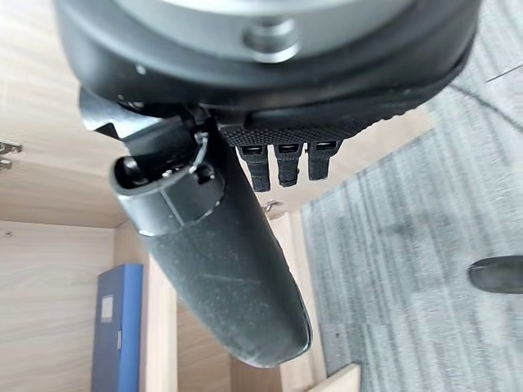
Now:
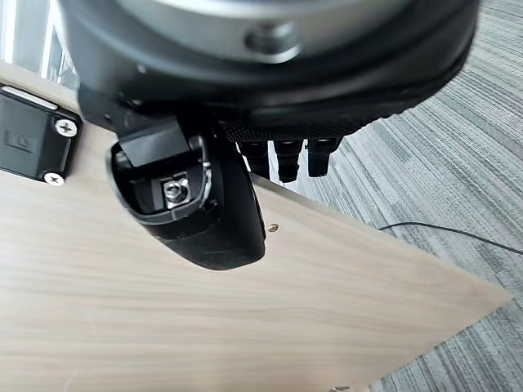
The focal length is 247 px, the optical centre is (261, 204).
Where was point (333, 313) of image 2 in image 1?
hidden
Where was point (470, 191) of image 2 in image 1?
hidden
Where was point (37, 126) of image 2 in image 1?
out of view
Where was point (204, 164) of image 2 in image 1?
moved
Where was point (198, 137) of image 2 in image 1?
moved
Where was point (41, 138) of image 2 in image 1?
out of view
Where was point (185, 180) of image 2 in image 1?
moved
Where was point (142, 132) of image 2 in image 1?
moved
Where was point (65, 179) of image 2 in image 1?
out of view
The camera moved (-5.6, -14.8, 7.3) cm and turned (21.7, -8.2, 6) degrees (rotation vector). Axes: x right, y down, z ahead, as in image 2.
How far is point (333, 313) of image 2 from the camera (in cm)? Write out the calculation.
Same point in image 1: hidden, so can't triangulate
Depth ~ 27.2 cm
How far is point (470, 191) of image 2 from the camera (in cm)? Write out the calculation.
Same point in image 1: hidden, so can't triangulate
Depth ~ 63.0 cm
